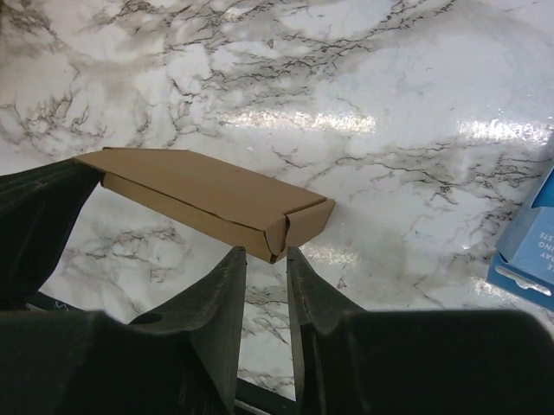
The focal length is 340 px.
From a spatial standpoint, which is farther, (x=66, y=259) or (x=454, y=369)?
(x=66, y=259)

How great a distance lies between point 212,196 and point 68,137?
254 millimetres

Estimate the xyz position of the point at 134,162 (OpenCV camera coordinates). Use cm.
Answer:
(-9.0, -2.9, 21.1)

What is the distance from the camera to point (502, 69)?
0.635ft

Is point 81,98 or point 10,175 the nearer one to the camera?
point 10,175

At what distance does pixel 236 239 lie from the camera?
16.8 centimetres

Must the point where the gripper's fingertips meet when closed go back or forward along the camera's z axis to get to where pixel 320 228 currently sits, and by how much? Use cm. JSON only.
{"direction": "forward", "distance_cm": 7.8}

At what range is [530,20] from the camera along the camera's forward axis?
0.186m

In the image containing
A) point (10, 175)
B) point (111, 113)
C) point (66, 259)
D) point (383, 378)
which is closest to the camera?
point (383, 378)

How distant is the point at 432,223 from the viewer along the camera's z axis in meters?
0.218

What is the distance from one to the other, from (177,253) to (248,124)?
13.3 centimetres

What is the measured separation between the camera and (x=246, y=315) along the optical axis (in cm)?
28.3

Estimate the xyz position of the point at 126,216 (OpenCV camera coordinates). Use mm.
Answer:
(-147, 7, 326)

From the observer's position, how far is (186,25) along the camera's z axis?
27.4 centimetres

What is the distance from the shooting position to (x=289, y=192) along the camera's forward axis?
0.727ft

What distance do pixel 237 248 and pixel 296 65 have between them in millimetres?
158

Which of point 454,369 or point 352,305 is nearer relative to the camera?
point 454,369

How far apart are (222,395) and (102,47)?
33.5 cm

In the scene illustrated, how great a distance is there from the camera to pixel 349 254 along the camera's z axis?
0.242m

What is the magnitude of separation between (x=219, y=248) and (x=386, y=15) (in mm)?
210

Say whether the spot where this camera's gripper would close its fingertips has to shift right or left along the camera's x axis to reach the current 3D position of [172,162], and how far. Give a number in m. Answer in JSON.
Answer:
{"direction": "left", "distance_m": 0.066}

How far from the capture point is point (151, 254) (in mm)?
319

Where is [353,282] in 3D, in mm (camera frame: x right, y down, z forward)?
(53, 52, 243)

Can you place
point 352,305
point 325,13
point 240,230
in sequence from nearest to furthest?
point 352,305, point 240,230, point 325,13

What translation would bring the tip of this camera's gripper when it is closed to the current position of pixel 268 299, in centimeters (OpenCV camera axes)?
(-0.2, 5.3, 12.4)

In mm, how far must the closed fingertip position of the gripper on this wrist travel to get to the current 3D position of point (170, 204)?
68

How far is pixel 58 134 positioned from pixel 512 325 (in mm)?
418
